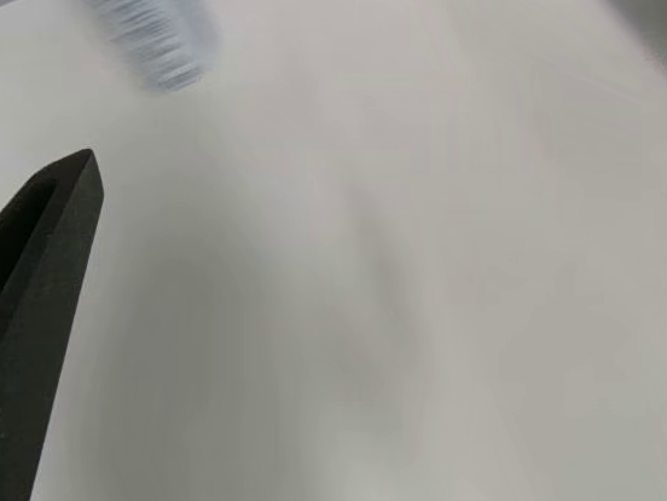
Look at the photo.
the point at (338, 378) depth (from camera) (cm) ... 33.7
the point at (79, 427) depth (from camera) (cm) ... 34.9
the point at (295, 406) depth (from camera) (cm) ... 33.5
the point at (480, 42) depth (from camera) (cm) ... 40.5
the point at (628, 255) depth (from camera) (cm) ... 33.7
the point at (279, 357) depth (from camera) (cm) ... 34.6
